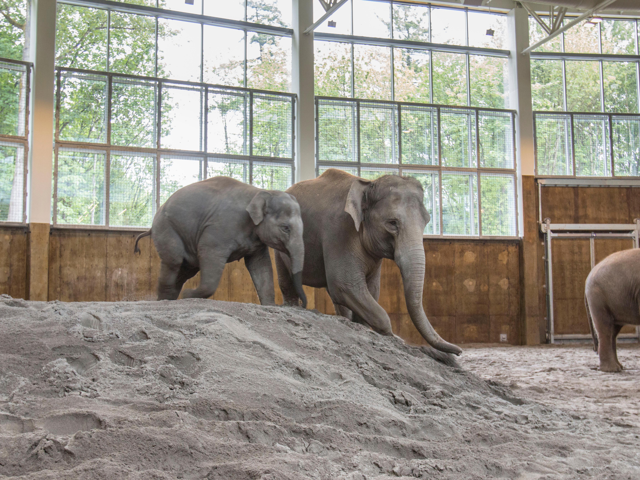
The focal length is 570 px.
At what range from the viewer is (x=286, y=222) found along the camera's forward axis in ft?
21.4

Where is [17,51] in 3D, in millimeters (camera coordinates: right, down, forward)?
(-6188, -3859, 11773)

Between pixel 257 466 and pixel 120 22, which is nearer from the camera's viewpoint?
pixel 257 466

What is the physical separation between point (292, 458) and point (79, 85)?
1117 centimetres

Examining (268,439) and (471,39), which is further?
(471,39)

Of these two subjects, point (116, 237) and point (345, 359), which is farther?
point (116, 237)

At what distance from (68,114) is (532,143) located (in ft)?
35.9

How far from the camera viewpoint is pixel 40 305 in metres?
4.71

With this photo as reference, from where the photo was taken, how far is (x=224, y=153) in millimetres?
12751

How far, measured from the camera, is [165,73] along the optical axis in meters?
12.9

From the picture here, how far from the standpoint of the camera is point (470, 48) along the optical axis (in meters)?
15.0

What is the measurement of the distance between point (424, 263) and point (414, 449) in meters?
2.81

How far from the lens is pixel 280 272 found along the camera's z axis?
303 inches

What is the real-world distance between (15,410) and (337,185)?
15.5 feet

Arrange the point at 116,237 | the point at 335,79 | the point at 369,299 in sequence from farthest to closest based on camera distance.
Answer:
1. the point at 335,79
2. the point at 116,237
3. the point at 369,299

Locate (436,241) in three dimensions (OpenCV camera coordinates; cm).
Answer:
(279, 3, 1366)

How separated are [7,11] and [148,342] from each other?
36.1 feet

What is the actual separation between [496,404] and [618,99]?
13603 millimetres

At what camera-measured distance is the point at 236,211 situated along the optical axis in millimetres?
6828

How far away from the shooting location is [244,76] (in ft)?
44.2

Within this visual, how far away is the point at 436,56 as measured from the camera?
1490cm

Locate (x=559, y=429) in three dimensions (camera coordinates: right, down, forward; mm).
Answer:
(1721, 1357, 4090)

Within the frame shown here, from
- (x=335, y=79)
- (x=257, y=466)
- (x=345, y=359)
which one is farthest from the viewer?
(x=335, y=79)
